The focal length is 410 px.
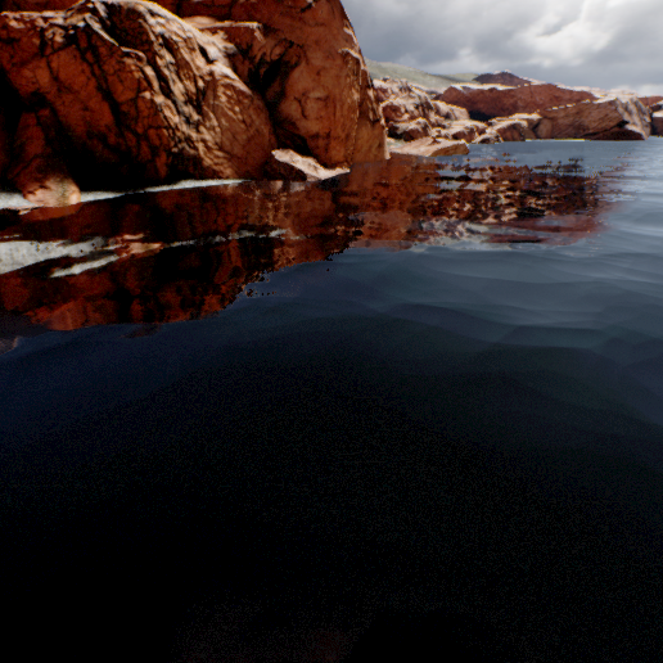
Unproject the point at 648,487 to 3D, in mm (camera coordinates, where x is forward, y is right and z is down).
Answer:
(8382, 5992, 2965)

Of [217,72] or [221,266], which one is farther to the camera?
[217,72]

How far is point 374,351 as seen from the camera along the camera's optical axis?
1260 cm

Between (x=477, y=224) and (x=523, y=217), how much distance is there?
392 cm

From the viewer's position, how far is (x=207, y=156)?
1623 inches

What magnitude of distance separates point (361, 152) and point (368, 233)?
37.9 meters

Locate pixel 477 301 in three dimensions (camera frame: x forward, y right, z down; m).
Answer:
(16.03, 5.44, -1.17)

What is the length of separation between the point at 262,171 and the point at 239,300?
1278 inches

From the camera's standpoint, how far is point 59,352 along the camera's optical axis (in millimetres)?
11992

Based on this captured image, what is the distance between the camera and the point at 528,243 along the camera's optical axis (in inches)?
903

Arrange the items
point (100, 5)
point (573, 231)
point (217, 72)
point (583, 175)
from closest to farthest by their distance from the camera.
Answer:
point (573, 231), point (100, 5), point (217, 72), point (583, 175)

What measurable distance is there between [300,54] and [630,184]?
3722cm

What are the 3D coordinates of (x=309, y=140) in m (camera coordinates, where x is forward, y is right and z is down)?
(49.61, -2.91, -23.26)

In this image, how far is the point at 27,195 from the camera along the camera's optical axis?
30.9m

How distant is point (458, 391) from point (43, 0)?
53.5 metres

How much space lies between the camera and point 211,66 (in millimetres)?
42181

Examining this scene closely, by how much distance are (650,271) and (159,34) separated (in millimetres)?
42777

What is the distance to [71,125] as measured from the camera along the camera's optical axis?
3507 cm

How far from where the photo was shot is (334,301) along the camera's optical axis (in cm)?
1582

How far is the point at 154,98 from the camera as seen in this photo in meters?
36.7

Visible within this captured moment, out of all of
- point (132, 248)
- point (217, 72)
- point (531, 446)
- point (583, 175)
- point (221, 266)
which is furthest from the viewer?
point (583, 175)

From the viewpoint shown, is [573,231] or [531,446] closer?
[531,446]

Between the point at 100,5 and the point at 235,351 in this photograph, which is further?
the point at 100,5
